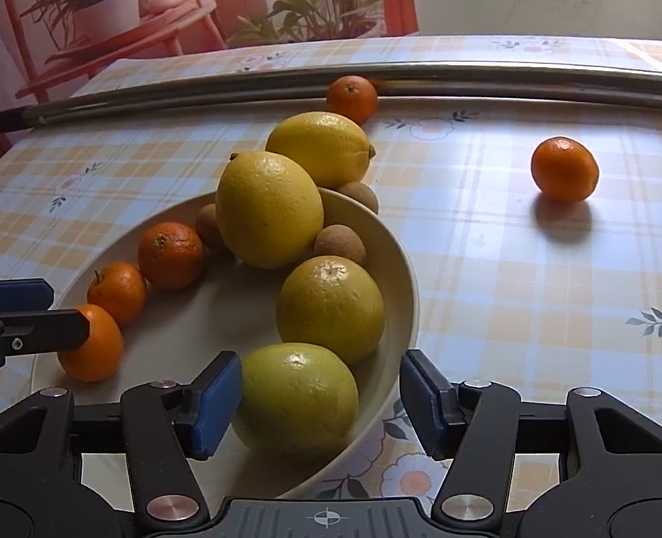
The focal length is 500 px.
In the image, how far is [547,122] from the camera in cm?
32.2

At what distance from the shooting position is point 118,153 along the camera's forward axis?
0.433 m

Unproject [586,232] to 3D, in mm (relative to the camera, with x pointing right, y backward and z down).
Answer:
(138, -246, -18)

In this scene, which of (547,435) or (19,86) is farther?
(19,86)

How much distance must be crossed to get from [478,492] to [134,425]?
0.058 metres

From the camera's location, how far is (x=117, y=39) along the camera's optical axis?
0.895m

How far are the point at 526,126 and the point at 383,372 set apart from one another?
0.726 ft

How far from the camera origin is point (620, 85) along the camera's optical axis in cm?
30.2

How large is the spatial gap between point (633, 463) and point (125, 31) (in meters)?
1.086

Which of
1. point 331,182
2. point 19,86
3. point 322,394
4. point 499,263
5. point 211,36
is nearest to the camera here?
point 322,394

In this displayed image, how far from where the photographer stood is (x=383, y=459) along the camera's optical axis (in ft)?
0.620

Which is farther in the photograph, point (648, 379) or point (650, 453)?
point (648, 379)

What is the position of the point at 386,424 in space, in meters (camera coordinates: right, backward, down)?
(0.023, -0.199, 0.064)

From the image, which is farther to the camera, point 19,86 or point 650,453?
point 19,86

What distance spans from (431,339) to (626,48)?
37.3 cm

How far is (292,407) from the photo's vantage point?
5.47 inches

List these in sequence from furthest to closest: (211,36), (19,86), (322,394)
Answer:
(211,36)
(19,86)
(322,394)

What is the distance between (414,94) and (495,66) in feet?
0.226

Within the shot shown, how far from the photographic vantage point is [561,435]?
85 mm

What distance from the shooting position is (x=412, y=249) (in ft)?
0.883

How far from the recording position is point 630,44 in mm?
390

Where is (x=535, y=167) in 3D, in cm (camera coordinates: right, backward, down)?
(11.5, -26.1, -5.6)

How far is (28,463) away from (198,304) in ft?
0.685
